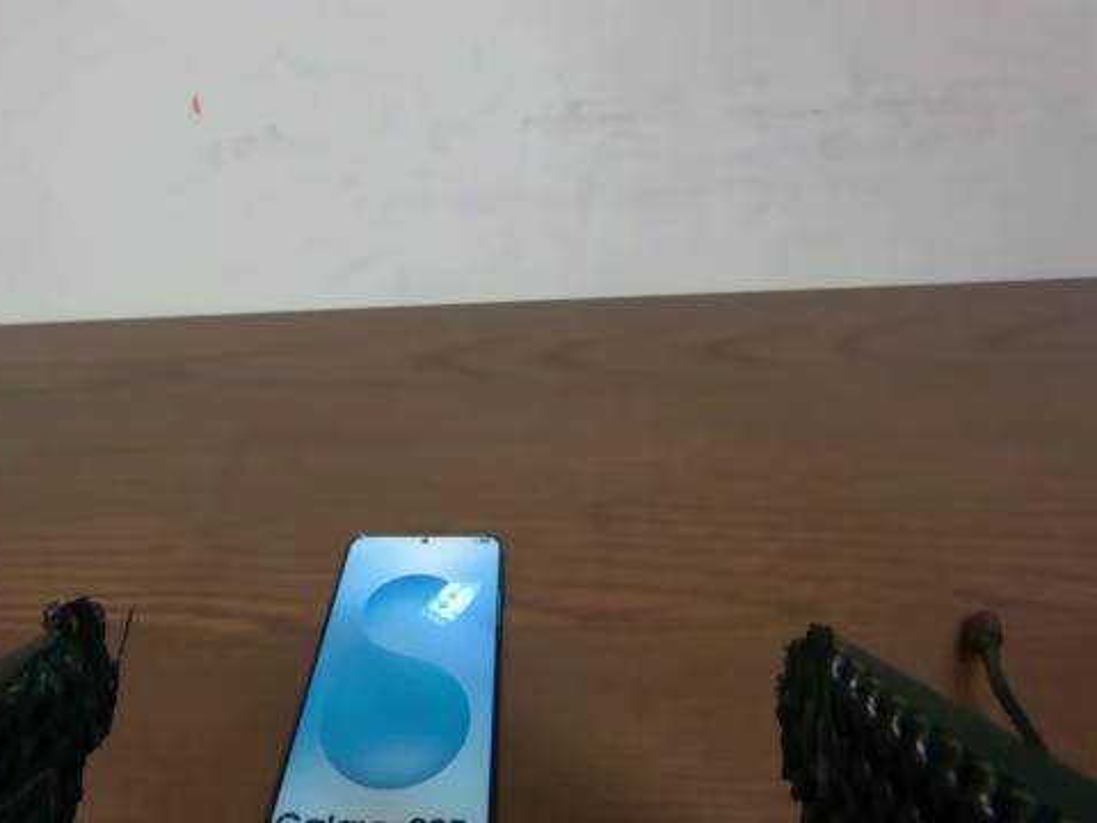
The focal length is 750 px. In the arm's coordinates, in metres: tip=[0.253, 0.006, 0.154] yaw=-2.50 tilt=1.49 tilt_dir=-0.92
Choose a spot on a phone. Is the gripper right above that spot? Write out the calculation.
Phone: pixel (391, 744)
Where the gripper would land: below the picture
Offset right in the picture: about -0.027 m
Offset up in the picture: about 0.101 m
Picture right, in the arm's axes = (cos(yaw), sin(yaw)) = (cos(-2.50), sin(-2.50)) = (-0.801, -0.598)
Picture up, in the arm's axes = (-sin(yaw), cos(yaw)) = (0.598, -0.801)
Move = offset right * picture right + offset up * picture up = -0.027 * (-0.801, -0.598) + 0.101 * (0.598, -0.801) = (0.082, -0.065) m
Target = tip + move = (0.253, 0.006) + (0.082, -0.065) = (0.335, -0.059) m
Distance to move = sqrt(0.082^2 + (-0.065)^2) = 0.105 m
Lined up (within 0.02 m)? 0.105 >= 0.02, so no
